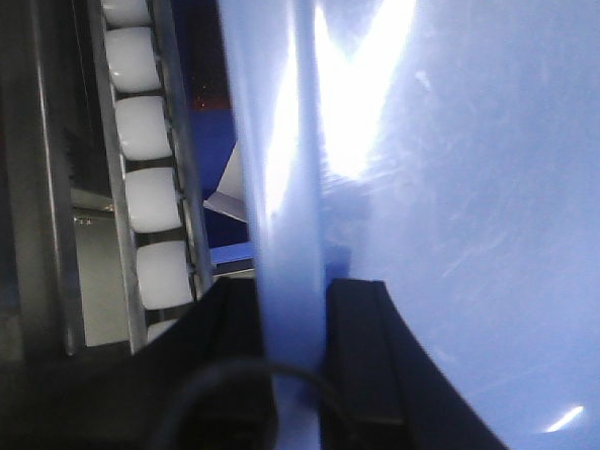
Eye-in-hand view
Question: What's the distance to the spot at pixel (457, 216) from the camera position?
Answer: Approximately 15 centimeters

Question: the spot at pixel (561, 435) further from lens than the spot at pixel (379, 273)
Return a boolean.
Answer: True

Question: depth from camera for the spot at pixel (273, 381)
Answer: Approximately 9 centimeters

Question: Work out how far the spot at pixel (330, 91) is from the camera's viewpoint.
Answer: Approximately 13 centimeters

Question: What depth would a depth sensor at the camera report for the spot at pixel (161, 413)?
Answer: Approximately 6 centimeters

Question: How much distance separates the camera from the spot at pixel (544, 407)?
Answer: Approximately 18 centimeters

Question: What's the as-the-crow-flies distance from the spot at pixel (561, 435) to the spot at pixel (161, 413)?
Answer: Approximately 18 centimeters

